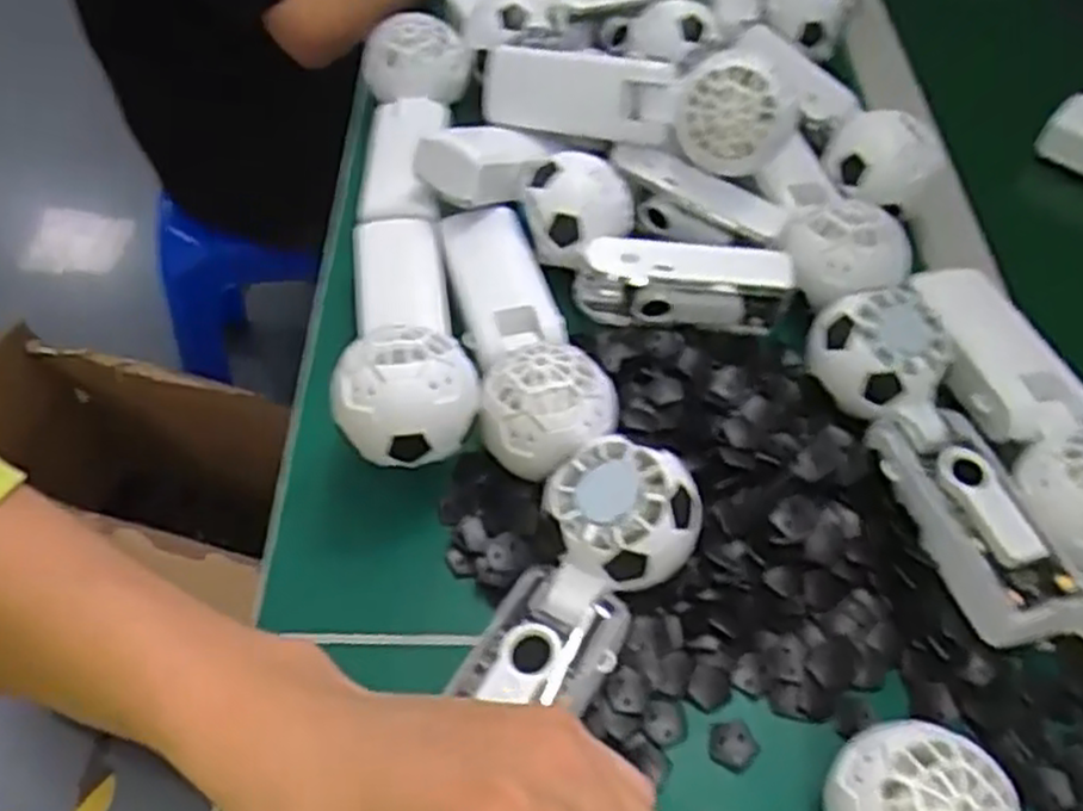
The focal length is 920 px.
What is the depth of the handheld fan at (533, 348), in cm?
46.0
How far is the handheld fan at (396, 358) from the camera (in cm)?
45.4
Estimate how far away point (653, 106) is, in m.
0.483
